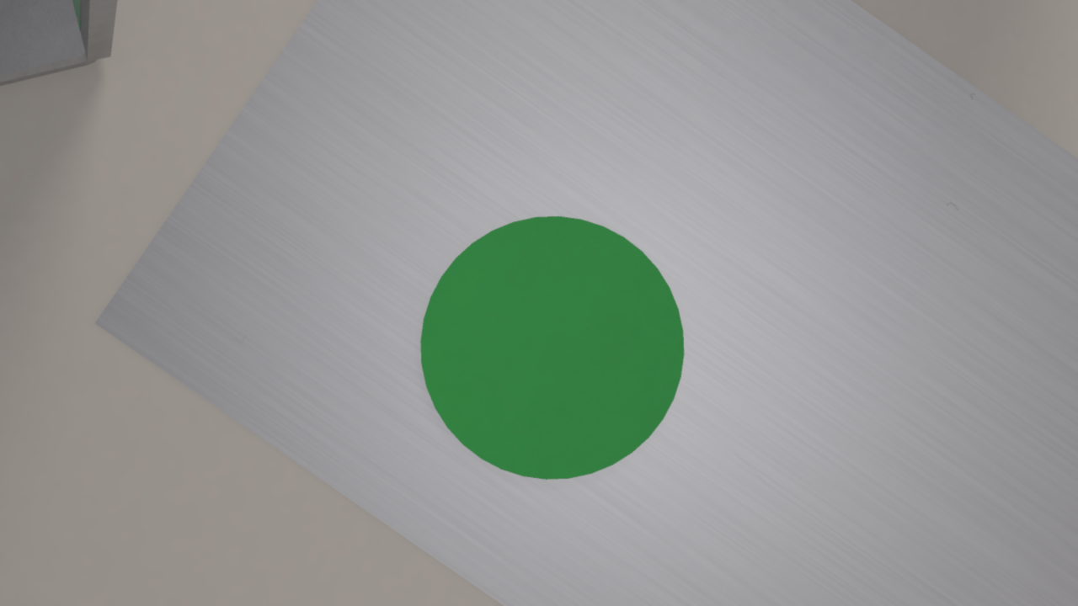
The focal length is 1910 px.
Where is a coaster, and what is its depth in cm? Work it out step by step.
Pixel: (552, 348)
Endpoints: (448, 267), (655, 428)
Apparent span = √((655 − 448)² + (428 − 267)²) = 262 px
True span ≈ 9.0 cm
Depth = focal length × true span ÷ apparent span = 1910 × 9.0 ÷ 262 = 65.6 cm
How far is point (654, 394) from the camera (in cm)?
65.5
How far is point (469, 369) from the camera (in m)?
0.655
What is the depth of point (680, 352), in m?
0.655
